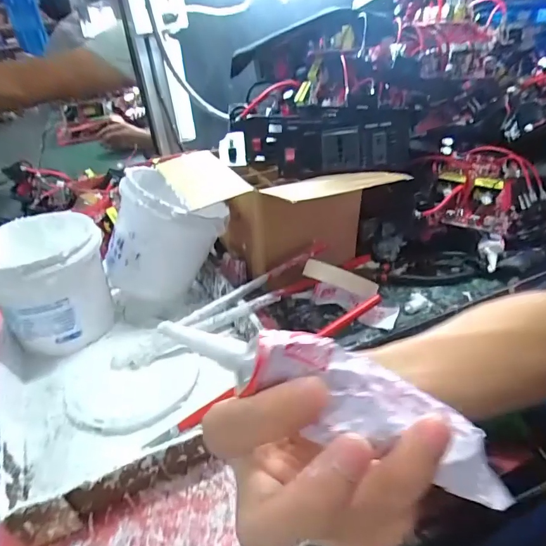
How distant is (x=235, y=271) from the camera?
0.515 metres

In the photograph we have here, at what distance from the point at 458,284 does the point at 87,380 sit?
42.0cm

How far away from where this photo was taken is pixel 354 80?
0.497 m

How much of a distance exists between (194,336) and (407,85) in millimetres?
505

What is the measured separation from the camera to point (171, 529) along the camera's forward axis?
0.277 meters

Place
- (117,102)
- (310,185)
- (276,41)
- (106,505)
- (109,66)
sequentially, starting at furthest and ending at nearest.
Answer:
(117,102) > (109,66) > (276,41) > (310,185) > (106,505)

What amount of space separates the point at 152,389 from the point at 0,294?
168mm

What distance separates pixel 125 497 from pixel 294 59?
567 mm

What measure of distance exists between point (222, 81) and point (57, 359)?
0.678 meters

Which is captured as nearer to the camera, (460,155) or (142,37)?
(460,155)

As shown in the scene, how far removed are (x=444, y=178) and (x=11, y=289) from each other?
50.8cm

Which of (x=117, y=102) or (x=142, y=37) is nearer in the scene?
(x=142, y=37)

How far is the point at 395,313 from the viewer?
0.454m

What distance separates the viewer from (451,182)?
1.740 feet

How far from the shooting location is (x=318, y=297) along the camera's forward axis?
469 millimetres

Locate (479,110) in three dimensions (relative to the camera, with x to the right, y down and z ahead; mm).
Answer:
(291, -230, 586)

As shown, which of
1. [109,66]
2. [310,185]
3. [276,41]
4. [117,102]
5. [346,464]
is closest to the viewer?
[346,464]

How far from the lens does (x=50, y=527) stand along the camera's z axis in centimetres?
26.7

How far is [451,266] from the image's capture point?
524 millimetres

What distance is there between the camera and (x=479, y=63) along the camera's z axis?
670mm

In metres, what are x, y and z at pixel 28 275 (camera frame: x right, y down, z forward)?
(-0.225, 0.003, 0.364)

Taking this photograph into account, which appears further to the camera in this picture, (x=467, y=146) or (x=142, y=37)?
(x=142, y=37)

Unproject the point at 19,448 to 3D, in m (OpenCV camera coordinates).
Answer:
(-0.209, 0.145, 0.329)
